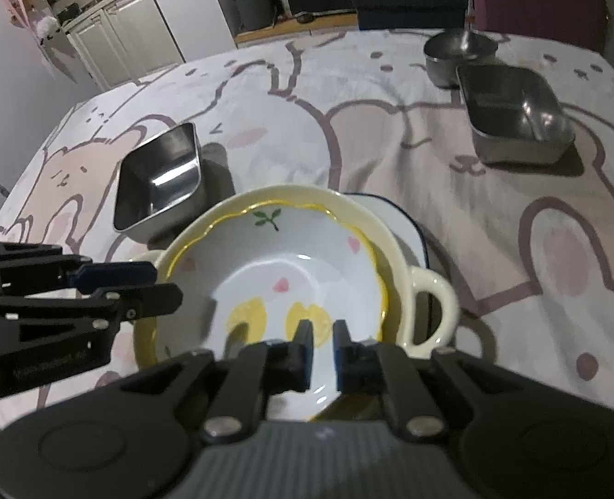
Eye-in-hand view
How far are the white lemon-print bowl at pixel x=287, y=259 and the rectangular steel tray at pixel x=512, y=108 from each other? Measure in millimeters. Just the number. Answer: 312
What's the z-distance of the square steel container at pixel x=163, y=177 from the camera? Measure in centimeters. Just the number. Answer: 40
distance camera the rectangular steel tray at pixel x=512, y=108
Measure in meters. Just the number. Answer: 0.32
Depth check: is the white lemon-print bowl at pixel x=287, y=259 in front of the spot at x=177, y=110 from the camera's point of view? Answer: yes
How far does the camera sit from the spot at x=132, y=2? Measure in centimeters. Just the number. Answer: 169
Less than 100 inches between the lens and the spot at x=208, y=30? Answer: yes
